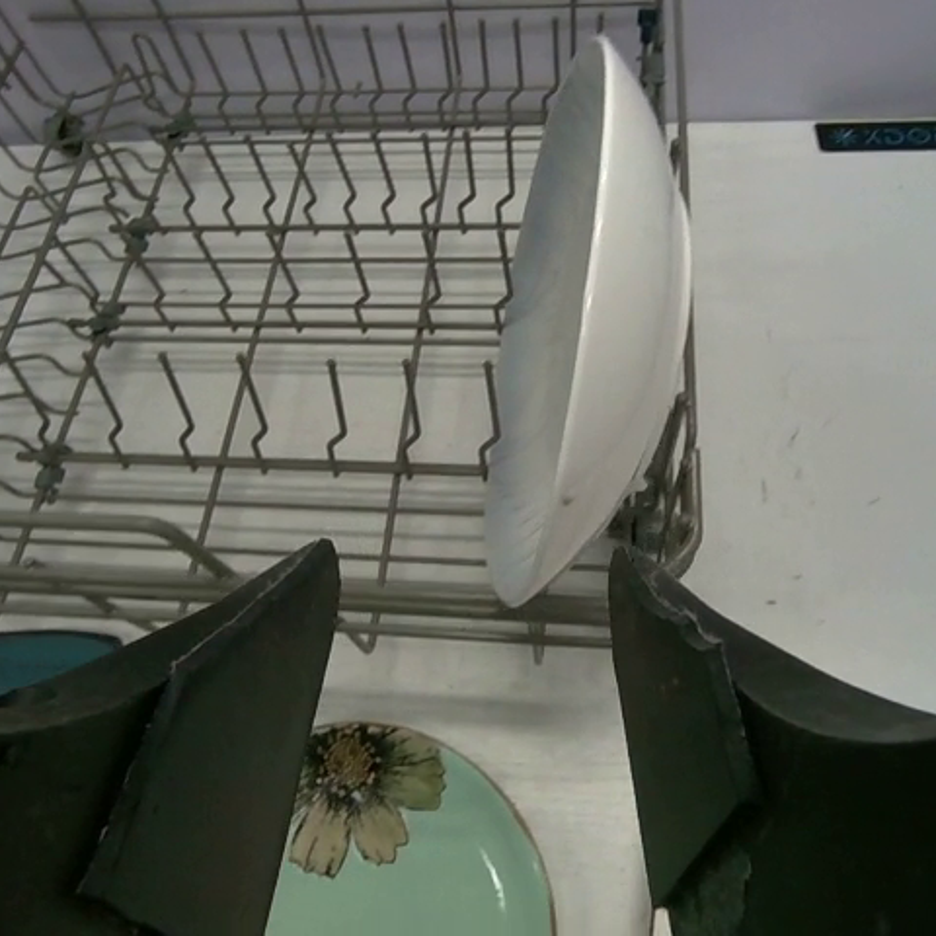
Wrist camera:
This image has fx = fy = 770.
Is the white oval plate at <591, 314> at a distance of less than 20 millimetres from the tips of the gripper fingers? no
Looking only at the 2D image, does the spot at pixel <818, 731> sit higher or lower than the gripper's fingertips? lower
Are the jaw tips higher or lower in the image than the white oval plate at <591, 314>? lower
